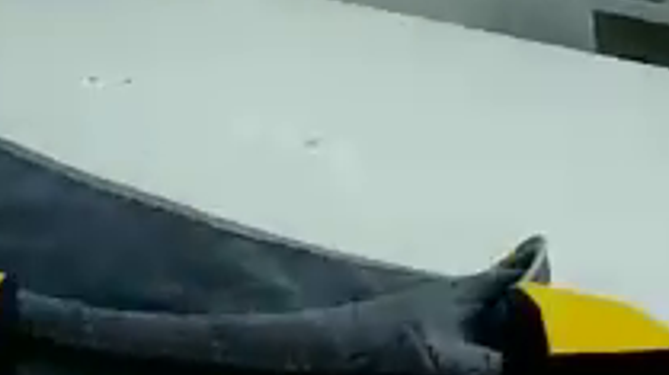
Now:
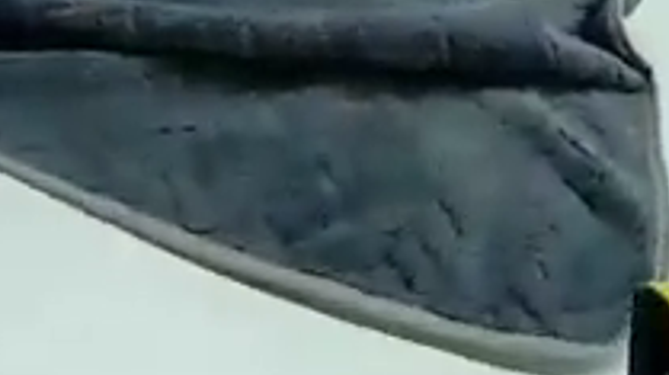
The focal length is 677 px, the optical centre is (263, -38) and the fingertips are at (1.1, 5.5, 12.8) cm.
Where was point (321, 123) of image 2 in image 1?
out of view
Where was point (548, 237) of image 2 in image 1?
out of view
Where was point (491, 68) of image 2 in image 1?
[363, 374]
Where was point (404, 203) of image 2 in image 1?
out of view
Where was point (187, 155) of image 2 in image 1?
out of view
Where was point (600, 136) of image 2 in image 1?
out of view
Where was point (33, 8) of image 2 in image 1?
out of view
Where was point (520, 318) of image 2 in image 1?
out of view
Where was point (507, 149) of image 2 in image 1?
out of view
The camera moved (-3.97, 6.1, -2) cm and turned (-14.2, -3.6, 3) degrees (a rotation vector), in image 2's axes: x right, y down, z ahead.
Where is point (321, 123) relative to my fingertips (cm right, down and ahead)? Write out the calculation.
In image 1: out of view, so can't triangulate
Depth ≈ 28.2 cm
Right of the camera ≈ 2.5 cm
Down from the camera ≈ 6.9 cm
From the fingertips = (right, down, depth) - fingertips = (2.5, 6.9, 28.2) - (1.1, 5.5, 12.8) = (1.4, 1.4, 15.4) cm
Would the fingertips close on that exact spot? no
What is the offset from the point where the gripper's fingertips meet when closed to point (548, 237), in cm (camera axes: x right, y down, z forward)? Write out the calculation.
In image 1: out of view, so can't triangulate
Depth ≈ 22.0 cm
Right of the camera ≈ 10.5 cm
Down from the camera ≈ 10.2 cm
From the fingertips = (right, down, depth) - fingertips = (10.5, 10.2, 22.0) - (1.1, 5.5, 12.8) = (9.4, 4.7, 9.2) cm
Would the fingertips close on that exact spot? no
